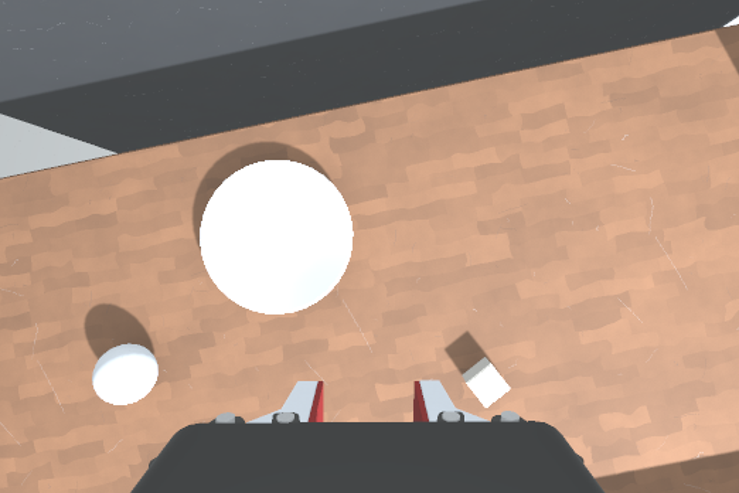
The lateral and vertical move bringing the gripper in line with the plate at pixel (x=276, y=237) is 9.0 cm to the left and 1.2 cm up.
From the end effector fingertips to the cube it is 30.3 cm.
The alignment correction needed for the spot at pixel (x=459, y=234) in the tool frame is 8.7 cm to the right and 1.5 cm up.
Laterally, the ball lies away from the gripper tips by 21.2 cm to the left.
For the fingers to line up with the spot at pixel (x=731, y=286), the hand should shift 34.2 cm to the right.
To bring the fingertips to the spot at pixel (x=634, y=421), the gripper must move 24.9 cm to the right, 15.8 cm down and 27.6 cm forward.
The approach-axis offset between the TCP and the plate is 31.6 cm.
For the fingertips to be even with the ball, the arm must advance 25.9 cm.
